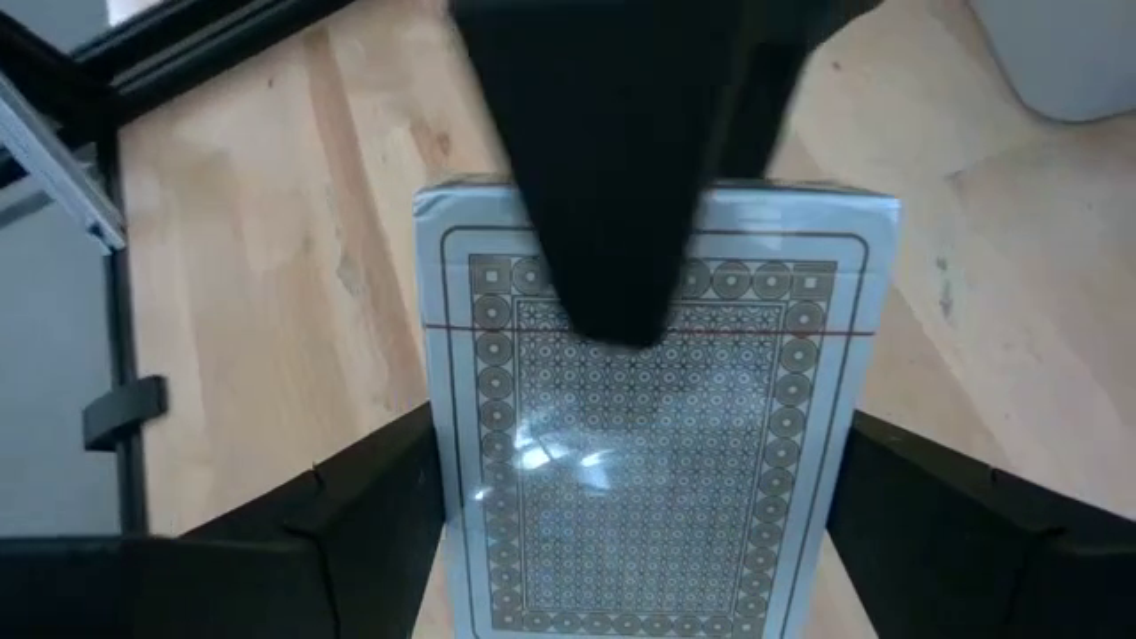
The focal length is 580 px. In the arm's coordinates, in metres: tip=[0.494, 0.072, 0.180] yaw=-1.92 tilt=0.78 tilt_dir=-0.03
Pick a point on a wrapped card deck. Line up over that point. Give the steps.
Wrapped card deck: at (655, 442)
Where the gripper would land: (626, 422)
Error right in the picture ≈ 0.009 m
Error up in the picture ≈ -0.006 m
Picture right, in the arm's axes = (cos(yaw), sin(yaw)) = (cos(-1.92), sin(-1.92)) = (-0.342, -0.940)
Picture up, in the arm's axes = (-sin(yaw), cos(yaw)) = (0.940, -0.342)
Move = error right × picture right + error up × picture up = 0.009 × (-0.342, -0.940) + (-0.006) × (0.940, -0.342) = (-0.009, -0.006) m
Goal = tip + move = (0.494, 0.072) + (-0.009, -0.006) = (0.485, 0.066) m
Distance to move = √((-0.009)² + (-0.006)²) = 0.011 m
Lined up before the move (within 0.02 m)? 0.011 < 0.02, so yes
